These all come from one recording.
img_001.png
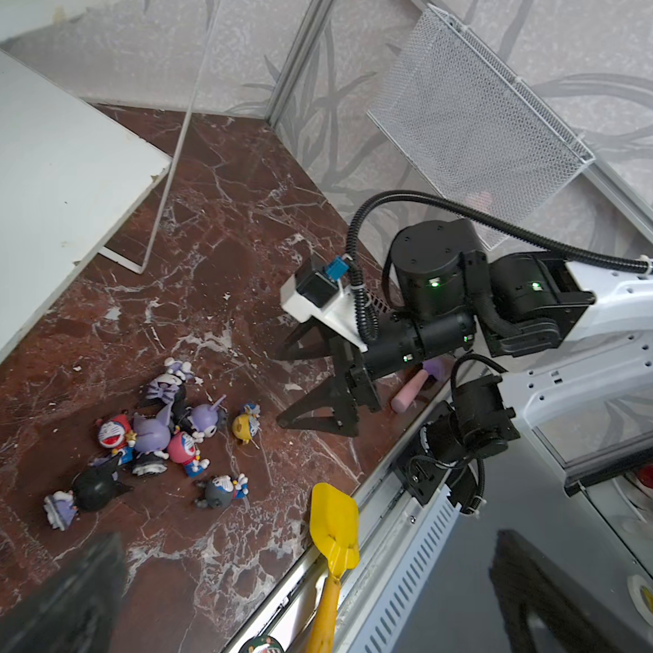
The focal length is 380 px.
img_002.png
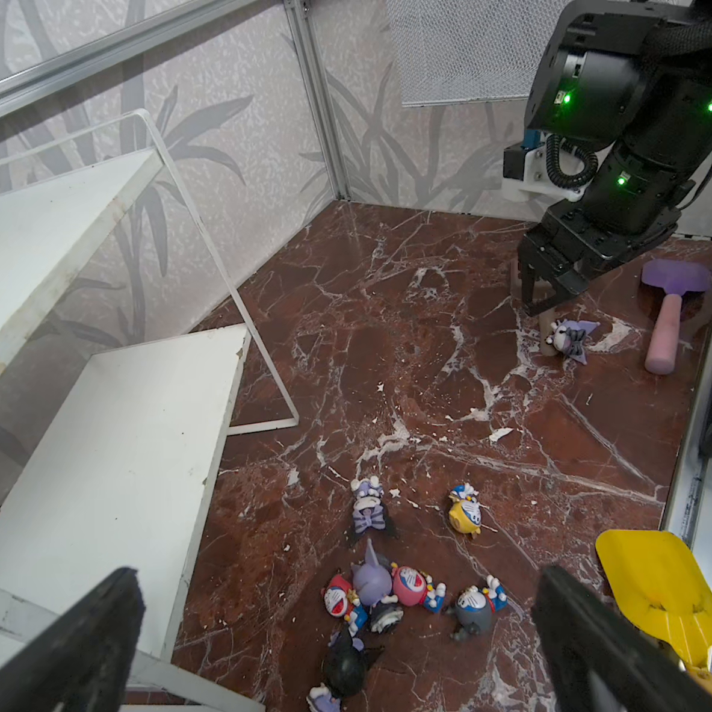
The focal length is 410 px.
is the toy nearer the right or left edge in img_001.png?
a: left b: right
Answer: a: left
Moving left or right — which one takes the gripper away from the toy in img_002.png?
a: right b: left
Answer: b: left
